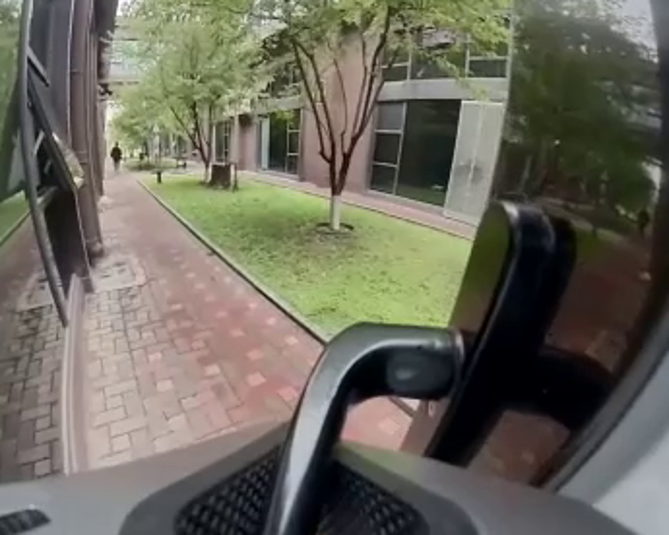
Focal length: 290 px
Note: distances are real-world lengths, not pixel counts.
### How far is the point at 165,251 from the point at 256,295?
5.6 feet

### For my depth test, please say which of the point at 237,223 and the point at 318,346 is the farther object.
the point at 237,223

### Can you tell how far the point at 280,256 is from the camera?
10.9 feet

